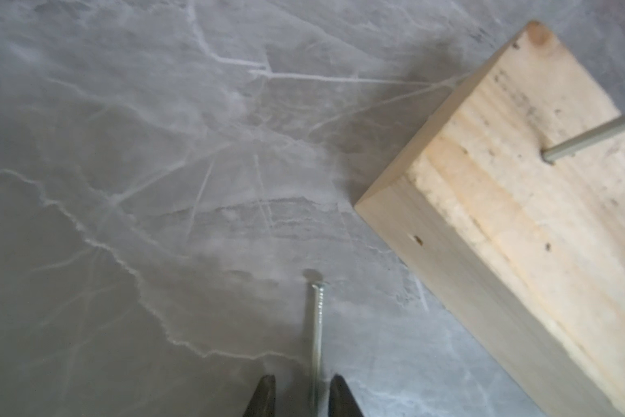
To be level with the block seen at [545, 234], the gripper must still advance 0.5 inches.
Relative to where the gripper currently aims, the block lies 2.9 inches to the right and 2.0 inches up.
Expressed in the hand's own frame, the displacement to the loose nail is 0.2 inches to the right, 0.4 inches up and 0.7 inches forward.
